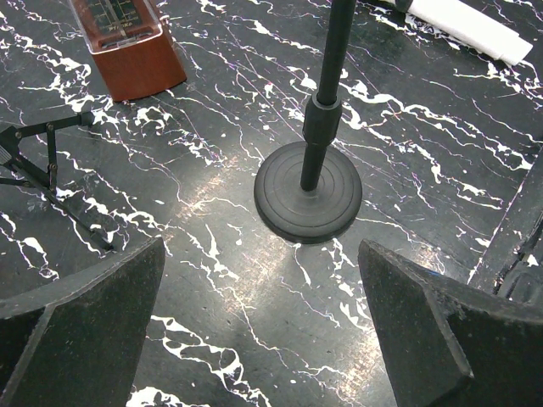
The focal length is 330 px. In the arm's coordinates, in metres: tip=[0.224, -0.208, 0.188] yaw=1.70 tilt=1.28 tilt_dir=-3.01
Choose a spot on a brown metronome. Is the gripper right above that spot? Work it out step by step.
Brown metronome: at (127, 37)
Spot straight below the gripper: (267, 299)
Gap right in the picture ≈ -0.144 m
Gap up in the picture ≈ 0.256 m
Picture right, in the arm's axes = (cos(yaw), sin(yaw)) = (cos(1.70), sin(1.70)) = (-0.129, 0.992)
Picture up, in the arm's axes = (-sin(yaw), cos(yaw)) = (-0.992, -0.129)
Move = gap right × picture right + gap up × picture up = -0.144 × (-0.129, 0.992) + 0.256 × (-0.992, -0.129) = (-0.235, -0.176) m
Target = tip + move = (0.224, -0.208) + (-0.235, -0.176) = (-0.011, -0.384) m
Distance to move = √((-0.235)² + (-0.176)²) = 0.294 m
Lined up (within 0.02 m)? 0.294 ≥ 0.02, so no
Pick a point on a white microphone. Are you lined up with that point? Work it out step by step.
White microphone: at (495, 40)
Spot straight below the gripper: (267, 299)
Gap right in the picture ≈ 0.272 m
Gap up in the picture ≈ 0.294 m
Picture right, in the arm's axes = (cos(yaw), sin(yaw)) = (cos(1.70), sin(1.70)) = (-0.129, 0.992)
Picture up, in the arm's axes = (-sin(yaw), cos(yaw)) = (-0.992, -0.129)
Move = gap right × picture right + gap up × picture up = 0.272 × (-0.129, 0.992) + 0.294 × (-0.992, -0.129) = (-0.327, 0.232) m
Target = tip + move = (0.224, -0.208) + (-0.327, 0.232) = (-0.103, 0.024) m
Distance to move = √((-0.327)² + 0.232²) = 0.401 m
Lined up (within 0.02 m)? 0.401 ≥ 0.02, so no
